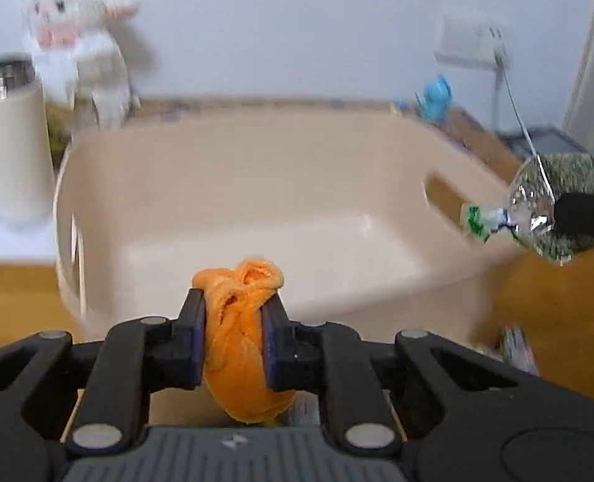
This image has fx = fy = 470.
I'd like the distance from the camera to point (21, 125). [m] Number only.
0.334

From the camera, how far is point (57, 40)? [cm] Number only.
47.2

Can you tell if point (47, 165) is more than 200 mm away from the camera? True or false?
true

